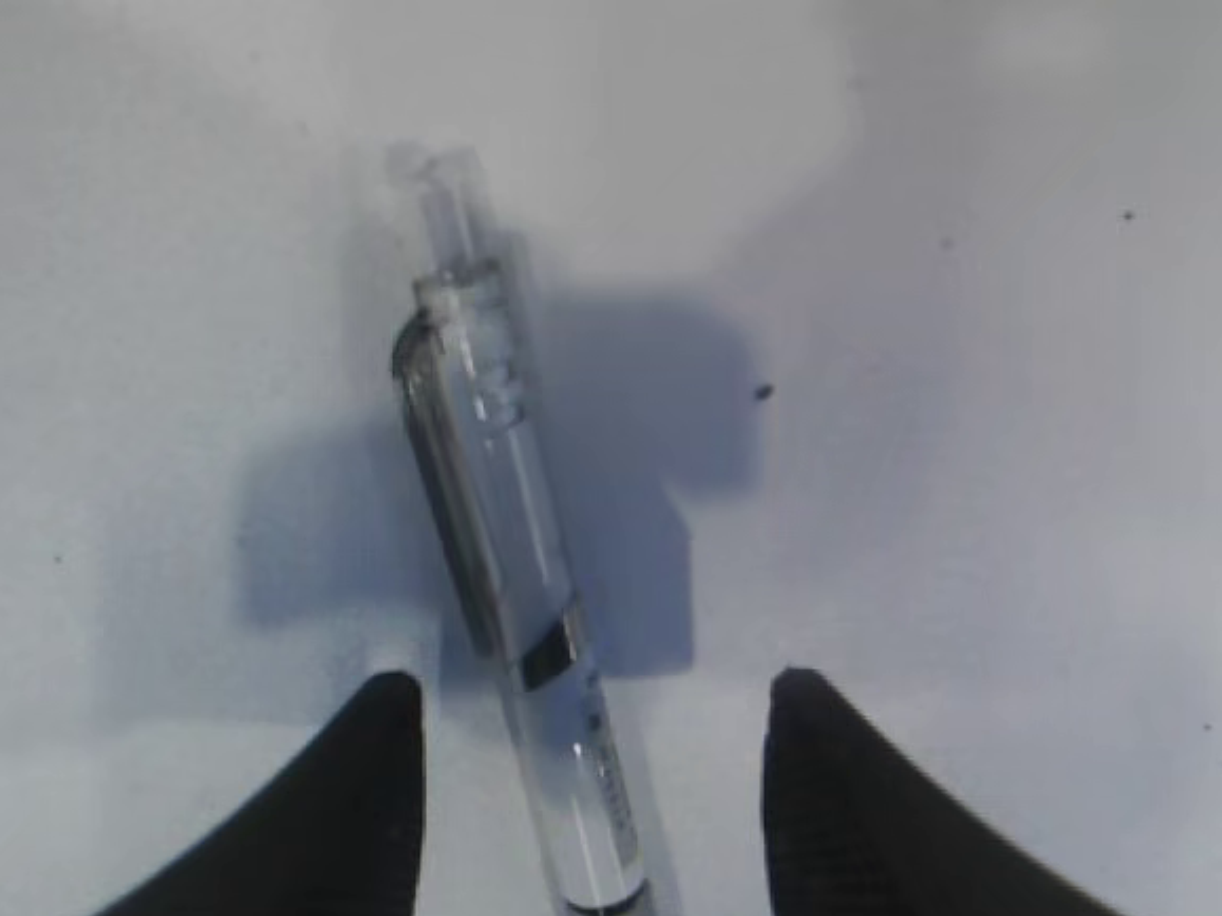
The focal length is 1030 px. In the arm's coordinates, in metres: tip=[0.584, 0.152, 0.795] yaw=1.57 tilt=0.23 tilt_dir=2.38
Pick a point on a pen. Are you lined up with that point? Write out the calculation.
Pen: at (516, 594)
Spot straight below the gripper: (583, 709)
Gap right in the picture ≈ -0.008 m
Gap up in the picture ≈ 0.016 m
Picture right, in the arm's axes = (cos(yaw), sin(yaw)) = (cos(1.57), sin(1.57)) = (0.001, 1.000)
Picture up, in the arm's axes = (-sin(yaw), cos(yaw)) = (-1.000, 0.001)
Move = gap right × picture right + gap up × picture up = -0.008 × (0.001, 1.000) + 0.016 × (-1.000, 0.001) = (-0.016, -0.008) m
New position = tip + move = (0.584, 0.152) + (-0.016, -0.008) = (0.568, 0.144) m
Distance to move = √((-0.016)² + (-0.008)²) = 0.018 m
Lined up (within 0.02 m)? 0.018 < 0.02, so yes
